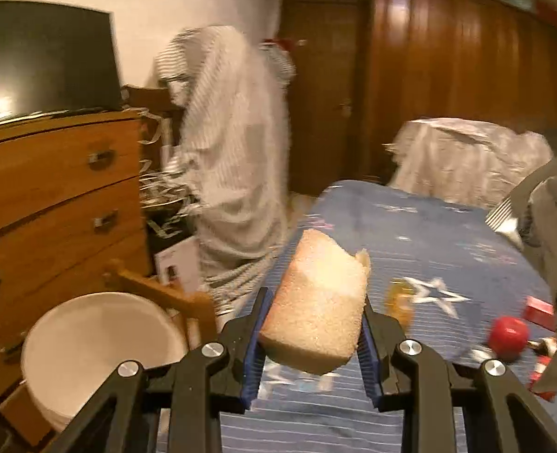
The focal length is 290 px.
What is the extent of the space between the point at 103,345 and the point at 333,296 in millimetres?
460

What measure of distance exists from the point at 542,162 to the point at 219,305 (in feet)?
6.82

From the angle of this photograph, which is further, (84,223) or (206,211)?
(206,211)

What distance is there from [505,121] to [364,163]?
4.049ft

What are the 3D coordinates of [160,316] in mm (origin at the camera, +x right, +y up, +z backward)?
(-166, -122, -358)

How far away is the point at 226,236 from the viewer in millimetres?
1256

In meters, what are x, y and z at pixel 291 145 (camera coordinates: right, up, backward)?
(0.115, 0.774, -2.658)

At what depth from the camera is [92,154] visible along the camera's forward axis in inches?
24.48

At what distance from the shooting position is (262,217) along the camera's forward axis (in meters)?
1.55

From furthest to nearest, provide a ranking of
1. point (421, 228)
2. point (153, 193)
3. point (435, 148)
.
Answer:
point (435, 148), point (153, 193), point (421, 228)

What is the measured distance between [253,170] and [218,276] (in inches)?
23.00

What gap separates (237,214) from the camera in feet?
4.34

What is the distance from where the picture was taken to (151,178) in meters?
1.12

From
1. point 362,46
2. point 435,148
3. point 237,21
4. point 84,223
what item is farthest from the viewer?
point 362,46

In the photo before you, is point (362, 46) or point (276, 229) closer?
point (276, 229)

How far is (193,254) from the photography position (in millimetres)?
1122

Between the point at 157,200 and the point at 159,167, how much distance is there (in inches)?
13.48

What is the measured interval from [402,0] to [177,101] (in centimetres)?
184.3

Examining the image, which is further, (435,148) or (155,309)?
(435,148)

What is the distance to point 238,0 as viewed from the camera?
1702mm

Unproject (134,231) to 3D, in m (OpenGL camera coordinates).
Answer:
(-0.470, -0.016, -0.843)

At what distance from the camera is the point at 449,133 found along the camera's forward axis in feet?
4.50

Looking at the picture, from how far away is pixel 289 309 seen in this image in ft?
0.29
